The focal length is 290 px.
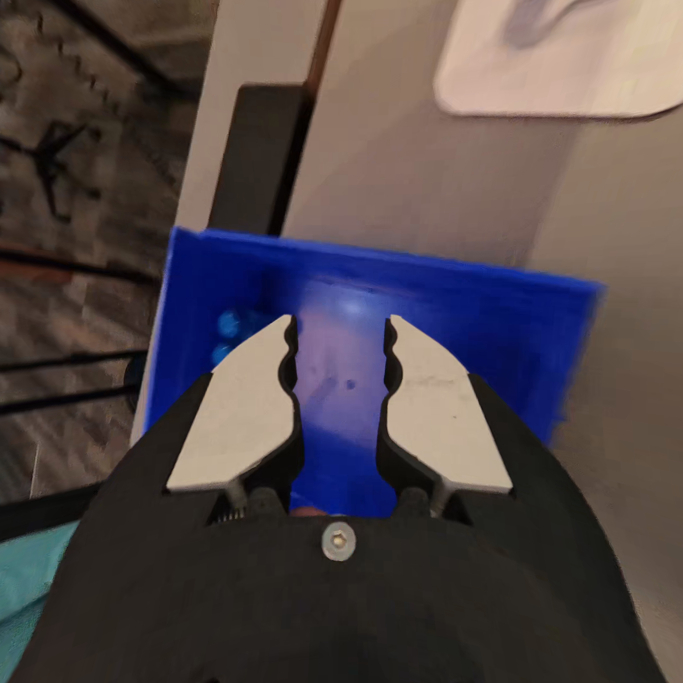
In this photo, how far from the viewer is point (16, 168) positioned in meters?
2.38

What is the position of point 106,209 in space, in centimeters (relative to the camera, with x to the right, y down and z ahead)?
(-150.3, -84.2, 183.0)

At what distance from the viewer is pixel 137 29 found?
166.7 centimetres

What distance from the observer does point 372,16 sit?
0.866ft

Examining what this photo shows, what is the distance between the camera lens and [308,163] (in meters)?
0.30

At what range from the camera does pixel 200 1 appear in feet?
4.76

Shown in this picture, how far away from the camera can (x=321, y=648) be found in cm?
3.8

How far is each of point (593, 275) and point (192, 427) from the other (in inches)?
10.17

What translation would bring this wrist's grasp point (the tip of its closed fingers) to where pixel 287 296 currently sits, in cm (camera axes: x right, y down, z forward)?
(-5.8, -3.8, 16.5)

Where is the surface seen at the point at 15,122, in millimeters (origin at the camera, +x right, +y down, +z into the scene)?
(-2695, -1815, 2372)

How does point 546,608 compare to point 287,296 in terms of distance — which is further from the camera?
point 287,296

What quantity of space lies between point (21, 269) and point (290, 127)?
2.44 meters

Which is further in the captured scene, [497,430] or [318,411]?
[318,411]

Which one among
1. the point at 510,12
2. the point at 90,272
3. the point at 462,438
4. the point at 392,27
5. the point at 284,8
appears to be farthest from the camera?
the point at 90,272

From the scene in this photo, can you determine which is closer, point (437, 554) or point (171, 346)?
point (437, 554)

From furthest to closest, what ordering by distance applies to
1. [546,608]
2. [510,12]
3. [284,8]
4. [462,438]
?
[284,8], [510,12], [462,438], [546,608]

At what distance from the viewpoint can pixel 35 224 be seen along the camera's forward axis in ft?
7.39

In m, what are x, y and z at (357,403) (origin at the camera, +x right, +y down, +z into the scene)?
(0.015, 0.060, 0.278)

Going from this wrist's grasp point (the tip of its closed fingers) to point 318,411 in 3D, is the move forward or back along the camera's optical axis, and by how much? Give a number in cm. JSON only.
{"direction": "forward", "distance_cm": 15.3}

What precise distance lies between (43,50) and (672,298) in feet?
12.45

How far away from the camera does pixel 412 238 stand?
0.25 m

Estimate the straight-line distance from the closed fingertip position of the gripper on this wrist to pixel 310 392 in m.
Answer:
0.17

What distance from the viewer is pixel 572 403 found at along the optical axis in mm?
207

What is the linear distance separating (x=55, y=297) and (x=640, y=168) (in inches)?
119.43

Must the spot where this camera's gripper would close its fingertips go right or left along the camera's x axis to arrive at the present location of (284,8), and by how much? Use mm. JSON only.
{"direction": "left", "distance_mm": 61}

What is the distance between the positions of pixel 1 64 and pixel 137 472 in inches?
172.63

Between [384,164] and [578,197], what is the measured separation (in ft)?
0.50
